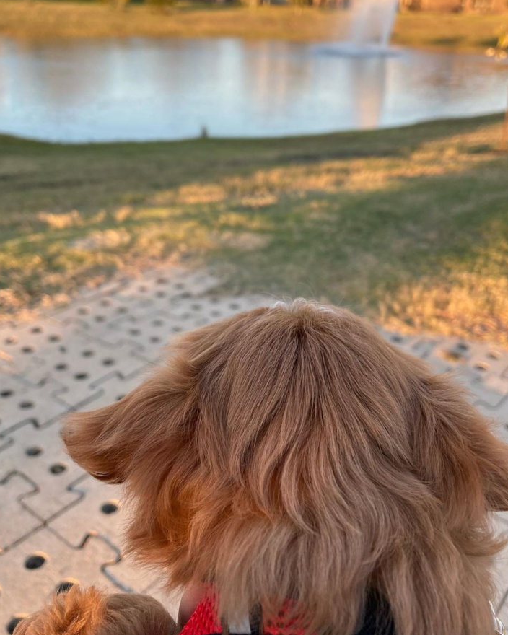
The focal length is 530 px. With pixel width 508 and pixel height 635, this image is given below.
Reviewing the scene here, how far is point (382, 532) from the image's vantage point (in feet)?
3.53

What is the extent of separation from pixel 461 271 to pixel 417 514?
4.92 metres

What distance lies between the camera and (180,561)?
125 cm

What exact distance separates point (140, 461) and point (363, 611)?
0.57m

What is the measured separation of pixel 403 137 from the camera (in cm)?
1808

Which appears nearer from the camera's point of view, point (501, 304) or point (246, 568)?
point (246, 568)

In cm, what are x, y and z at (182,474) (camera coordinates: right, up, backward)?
(-17, -36, -123)

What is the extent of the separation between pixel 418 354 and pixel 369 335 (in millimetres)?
3131

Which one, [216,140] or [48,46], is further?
[48,46]

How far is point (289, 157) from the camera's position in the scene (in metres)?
14.9

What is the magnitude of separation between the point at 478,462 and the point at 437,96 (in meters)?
34.8

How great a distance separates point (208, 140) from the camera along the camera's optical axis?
1849 centimetres

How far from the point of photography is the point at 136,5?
2867 inches

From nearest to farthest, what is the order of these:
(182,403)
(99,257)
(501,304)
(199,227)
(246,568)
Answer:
1. (246,568)
2. (182,403)
3. (501,304)
4. (99,257)
5. (199,227)

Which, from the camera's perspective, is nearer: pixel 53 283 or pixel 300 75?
pixel 53 283

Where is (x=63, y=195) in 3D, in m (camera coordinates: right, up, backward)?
(-3.53, 2.26, -9.73)

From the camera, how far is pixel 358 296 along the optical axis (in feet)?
16.9

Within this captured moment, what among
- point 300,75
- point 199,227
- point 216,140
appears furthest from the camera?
point 300,75

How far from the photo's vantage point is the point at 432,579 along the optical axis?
1092 mm

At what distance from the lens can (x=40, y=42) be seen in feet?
157

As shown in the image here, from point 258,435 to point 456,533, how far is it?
509 mm

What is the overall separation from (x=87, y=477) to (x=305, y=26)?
78.6 metres

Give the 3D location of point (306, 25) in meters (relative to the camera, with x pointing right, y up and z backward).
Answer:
(7.01, 39.14, -70.28)
